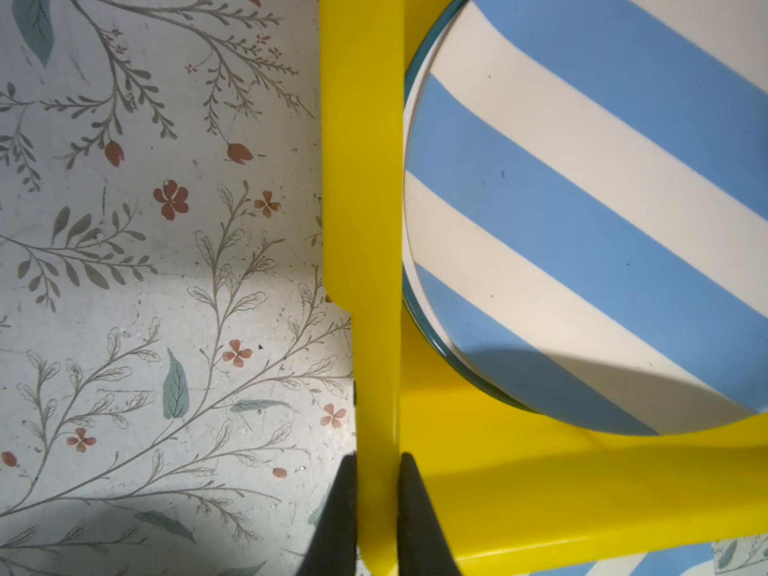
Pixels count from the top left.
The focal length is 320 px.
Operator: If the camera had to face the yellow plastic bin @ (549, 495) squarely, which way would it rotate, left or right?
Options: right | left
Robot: right
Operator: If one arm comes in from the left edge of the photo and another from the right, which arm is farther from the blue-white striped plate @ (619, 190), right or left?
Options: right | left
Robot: left
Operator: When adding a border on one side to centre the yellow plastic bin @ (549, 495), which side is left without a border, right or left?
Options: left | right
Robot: left
